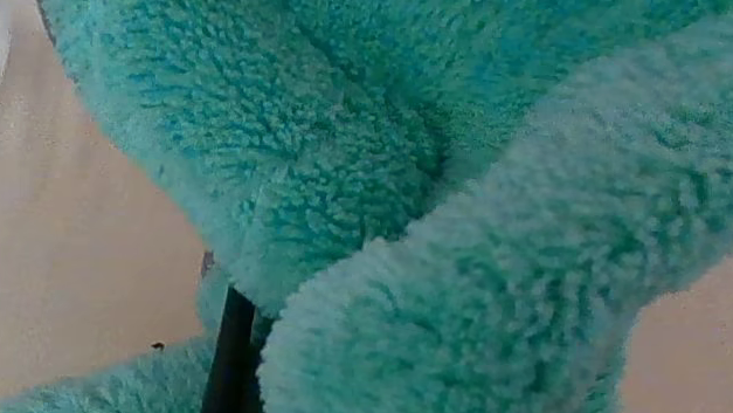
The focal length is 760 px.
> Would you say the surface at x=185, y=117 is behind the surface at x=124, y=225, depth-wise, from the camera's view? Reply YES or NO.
NO
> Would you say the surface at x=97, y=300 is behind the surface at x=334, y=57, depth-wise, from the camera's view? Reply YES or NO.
YES
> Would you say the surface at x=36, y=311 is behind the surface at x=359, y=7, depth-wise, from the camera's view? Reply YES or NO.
YES
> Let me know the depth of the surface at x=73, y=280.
about 8.3 in
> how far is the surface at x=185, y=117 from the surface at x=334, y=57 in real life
about 0.9 in
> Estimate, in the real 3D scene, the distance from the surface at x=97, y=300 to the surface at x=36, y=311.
about 0.7 in
